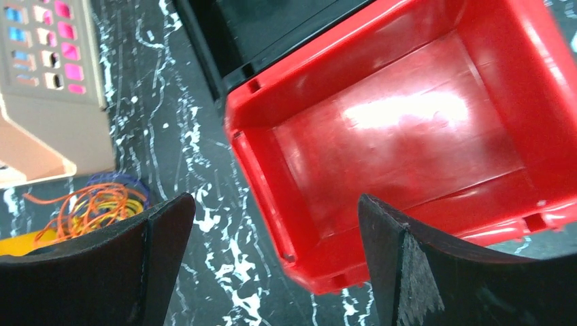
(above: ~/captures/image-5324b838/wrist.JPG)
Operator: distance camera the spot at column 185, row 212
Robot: 0.136 metres
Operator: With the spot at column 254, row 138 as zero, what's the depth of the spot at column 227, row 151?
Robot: 0.051 metres
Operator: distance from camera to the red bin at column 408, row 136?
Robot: 0.203 metres
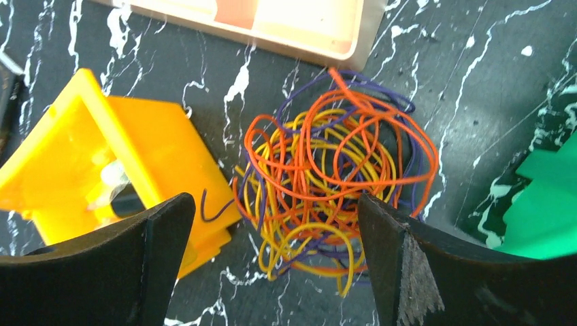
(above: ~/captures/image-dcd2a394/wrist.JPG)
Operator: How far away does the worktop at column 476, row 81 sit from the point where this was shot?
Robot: 0.160 metres
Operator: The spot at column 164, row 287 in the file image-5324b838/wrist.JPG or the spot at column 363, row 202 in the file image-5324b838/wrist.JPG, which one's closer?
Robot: the spot at column 164, row 287 in the file image-5324b838/wrist.JPG
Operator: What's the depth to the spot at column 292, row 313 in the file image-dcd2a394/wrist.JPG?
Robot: 0.216 metres
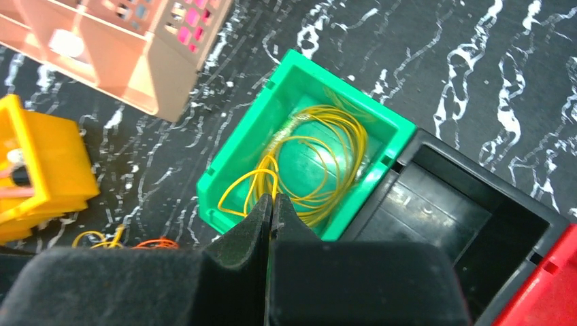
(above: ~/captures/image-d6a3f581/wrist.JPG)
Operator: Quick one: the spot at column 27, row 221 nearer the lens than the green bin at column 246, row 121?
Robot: no
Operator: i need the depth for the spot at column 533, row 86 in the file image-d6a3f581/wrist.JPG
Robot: 0.280 metres
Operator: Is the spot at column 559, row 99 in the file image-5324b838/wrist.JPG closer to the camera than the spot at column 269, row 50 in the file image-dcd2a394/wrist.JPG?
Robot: yes
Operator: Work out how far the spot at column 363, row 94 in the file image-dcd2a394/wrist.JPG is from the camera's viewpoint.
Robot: 0.179 metres
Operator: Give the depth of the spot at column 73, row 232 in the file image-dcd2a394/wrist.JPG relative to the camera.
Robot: 0.257 metres
